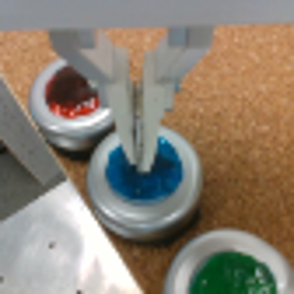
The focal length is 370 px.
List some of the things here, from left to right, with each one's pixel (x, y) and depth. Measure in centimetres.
1. silver metal plate: [19, 134]; 132.1 cm
2. silver metal plate: [47, 246]; 66.7 cm

